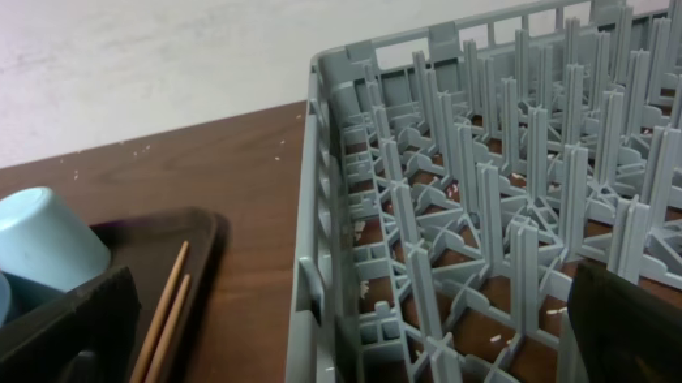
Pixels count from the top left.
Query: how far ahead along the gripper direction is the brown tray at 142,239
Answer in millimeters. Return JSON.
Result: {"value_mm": 260}
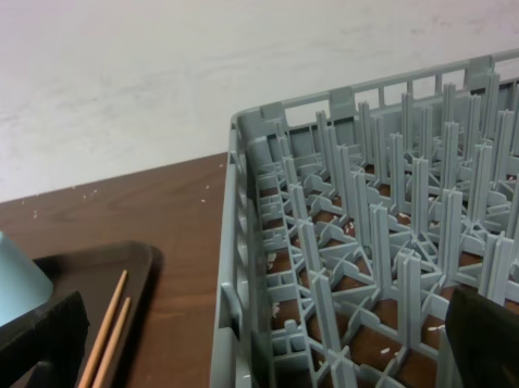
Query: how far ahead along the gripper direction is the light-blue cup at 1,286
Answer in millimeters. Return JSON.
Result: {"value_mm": 193}
